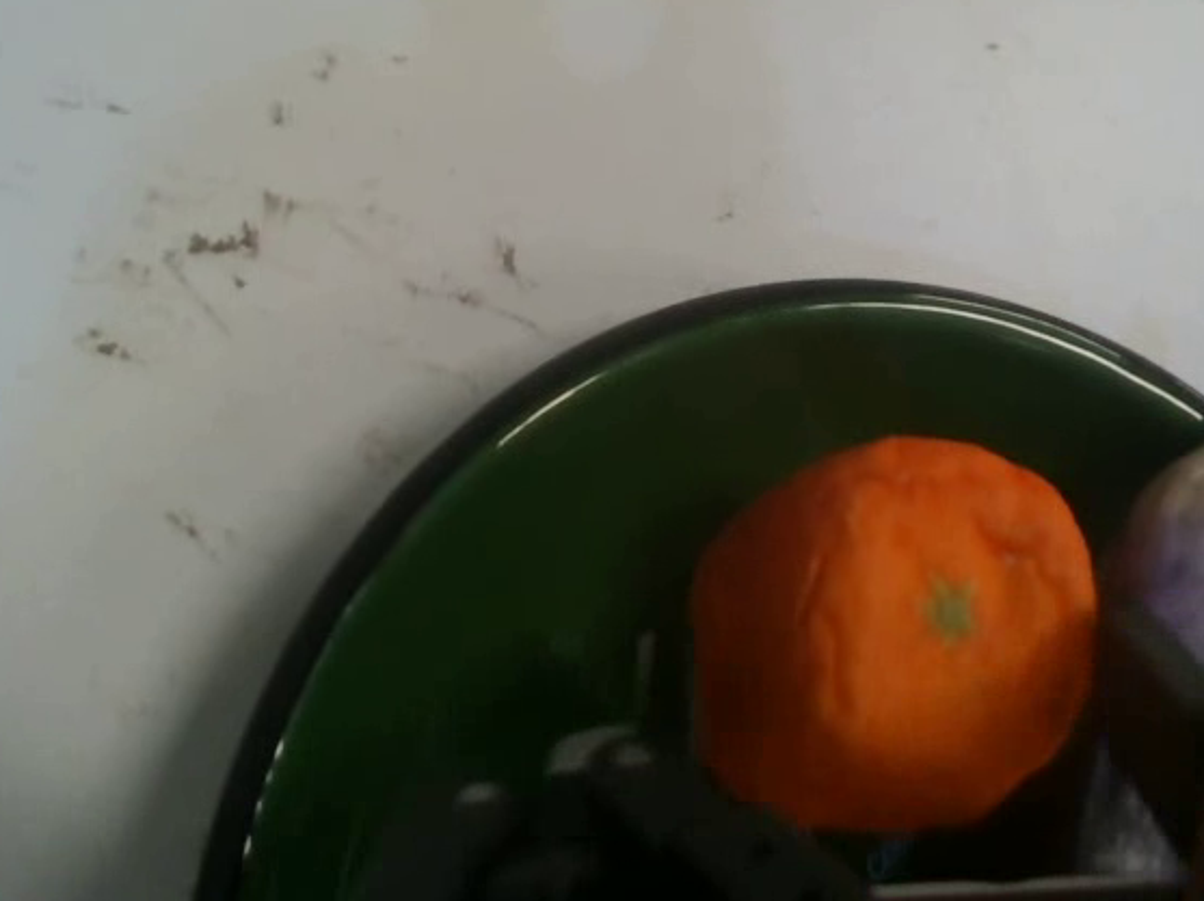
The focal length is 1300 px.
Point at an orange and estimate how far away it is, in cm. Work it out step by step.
Location: (900, 584)
Endpoints: (893, 437), (893, 832)
Size in pixels = 832 − 437 = 395 px
Actual size ≈ 6.2 cm
Depth = focal length × actual size / size in pixels = 1300 × 6.2 / 395 = 20.4 cm
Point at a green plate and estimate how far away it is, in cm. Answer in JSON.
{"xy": [509, 584], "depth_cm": 21.1}
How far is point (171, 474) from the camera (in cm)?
21.1
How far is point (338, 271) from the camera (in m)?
0.230
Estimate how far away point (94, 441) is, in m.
0.209
